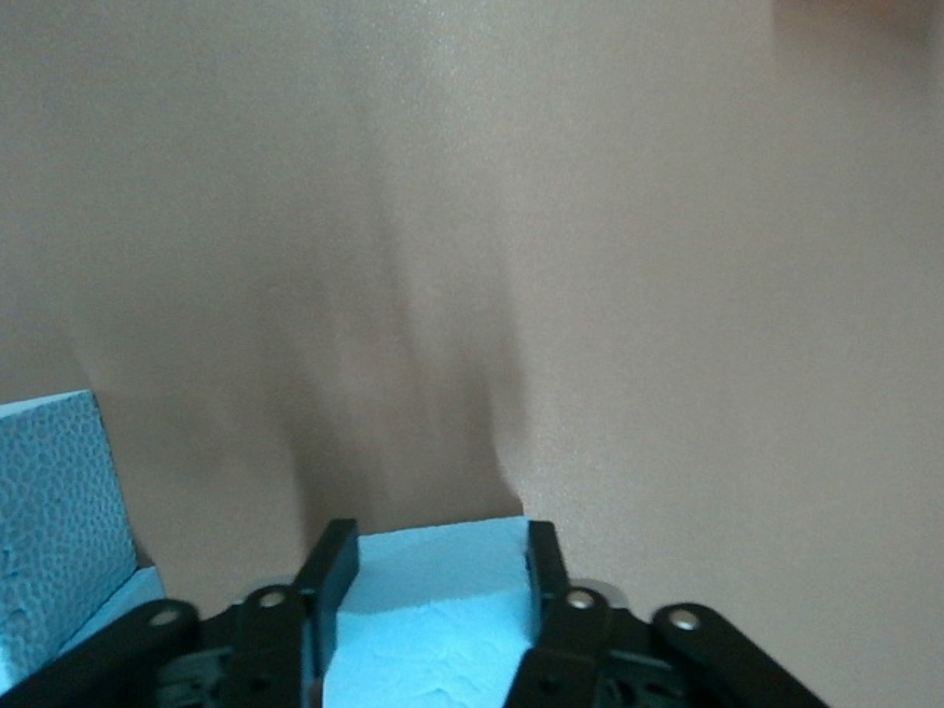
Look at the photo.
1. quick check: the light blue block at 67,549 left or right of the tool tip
Hmm, left.
